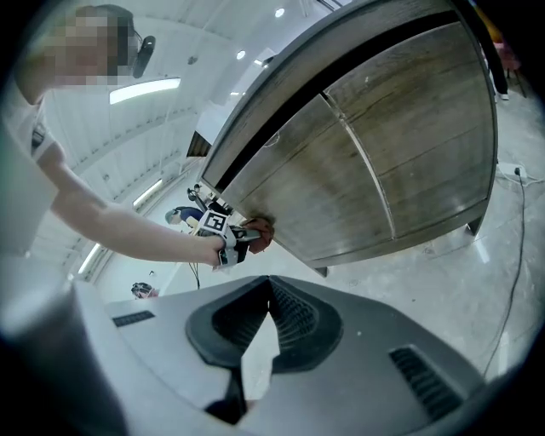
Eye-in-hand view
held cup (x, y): No held cup in view
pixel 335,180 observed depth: 26.5 cm
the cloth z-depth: 42.3 cm
